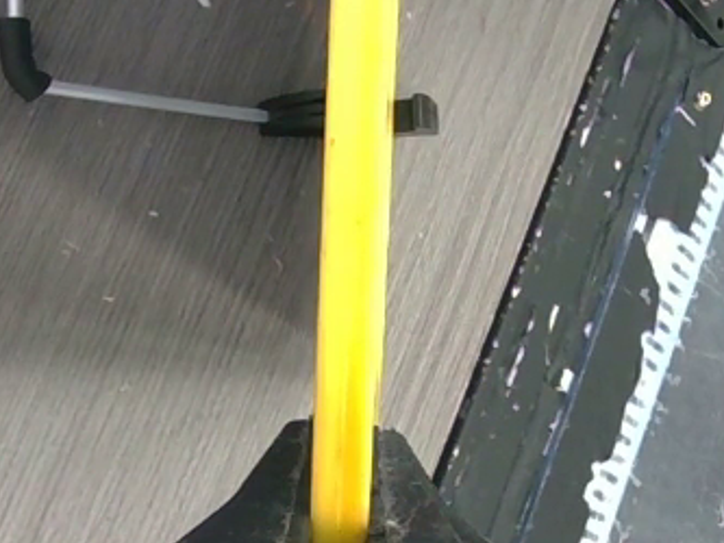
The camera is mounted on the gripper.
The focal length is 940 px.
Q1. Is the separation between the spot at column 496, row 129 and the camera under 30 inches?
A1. yes

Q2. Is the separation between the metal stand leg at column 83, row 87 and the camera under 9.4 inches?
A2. no

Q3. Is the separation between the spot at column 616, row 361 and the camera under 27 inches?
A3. yes

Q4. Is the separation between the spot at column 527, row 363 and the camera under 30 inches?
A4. yes

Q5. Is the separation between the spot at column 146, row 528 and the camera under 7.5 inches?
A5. no

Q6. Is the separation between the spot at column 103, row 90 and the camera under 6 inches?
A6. no

